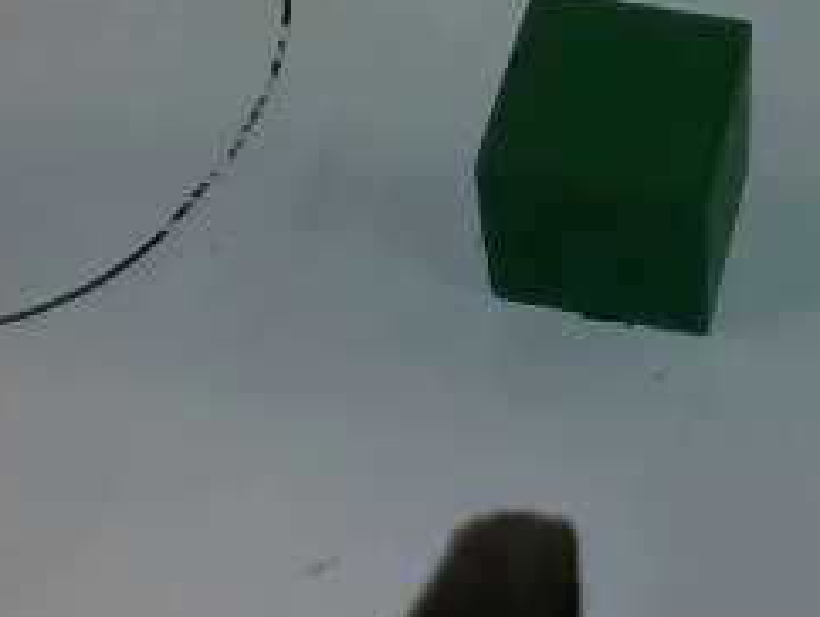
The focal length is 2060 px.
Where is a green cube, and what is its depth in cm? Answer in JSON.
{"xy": [615, 144], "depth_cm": 40.8}
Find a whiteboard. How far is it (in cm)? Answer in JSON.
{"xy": [35, 584], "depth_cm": 40.4}
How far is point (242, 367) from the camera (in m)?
0.436
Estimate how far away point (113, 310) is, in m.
0.446
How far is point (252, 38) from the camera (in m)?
0.498
